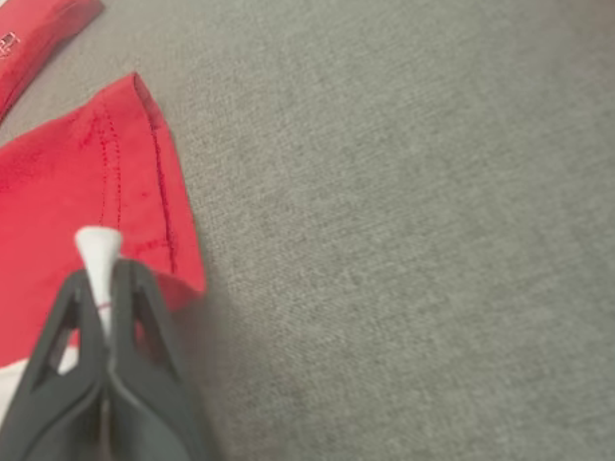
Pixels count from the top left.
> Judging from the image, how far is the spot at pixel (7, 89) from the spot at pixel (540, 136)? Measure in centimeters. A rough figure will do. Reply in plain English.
It comes to 21cm.
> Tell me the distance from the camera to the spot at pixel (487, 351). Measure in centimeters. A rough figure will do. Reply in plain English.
The spot at pixel (487, 351) sits about 14cm away.
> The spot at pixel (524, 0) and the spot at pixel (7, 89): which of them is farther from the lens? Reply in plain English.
My answer is the spot at pixel (7, 89).
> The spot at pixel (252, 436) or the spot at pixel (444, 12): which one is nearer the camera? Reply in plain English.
It looks like the spot at pixel (252, 436) is nearer.
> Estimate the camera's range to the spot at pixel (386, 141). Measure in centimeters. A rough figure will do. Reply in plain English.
Maybe 17cm.
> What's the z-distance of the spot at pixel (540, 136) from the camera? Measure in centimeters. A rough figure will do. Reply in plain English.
Close to 16cm.
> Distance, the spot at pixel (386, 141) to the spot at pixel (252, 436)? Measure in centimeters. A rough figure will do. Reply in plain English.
Straight line: 8cm.
